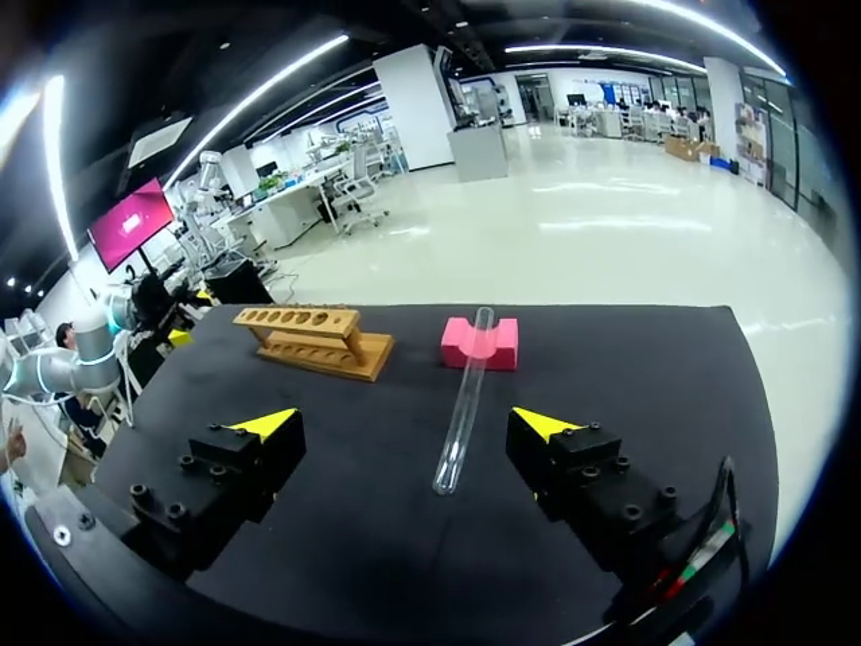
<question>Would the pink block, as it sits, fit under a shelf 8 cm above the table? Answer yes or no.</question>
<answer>yes</answer>
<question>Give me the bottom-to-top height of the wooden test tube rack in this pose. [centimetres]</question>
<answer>around 8.4 cm</answer>
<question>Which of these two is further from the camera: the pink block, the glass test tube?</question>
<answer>the pink block</answer>
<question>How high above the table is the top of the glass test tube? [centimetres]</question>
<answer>around 2.8 cm</answer>
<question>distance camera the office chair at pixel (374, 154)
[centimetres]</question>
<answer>around 459.0 cm</answer>
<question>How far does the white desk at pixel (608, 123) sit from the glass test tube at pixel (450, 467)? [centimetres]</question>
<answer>around 671.9 cm</answer>
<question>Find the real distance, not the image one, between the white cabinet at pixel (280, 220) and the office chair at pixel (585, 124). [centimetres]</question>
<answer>around 609.8 cm</answer>
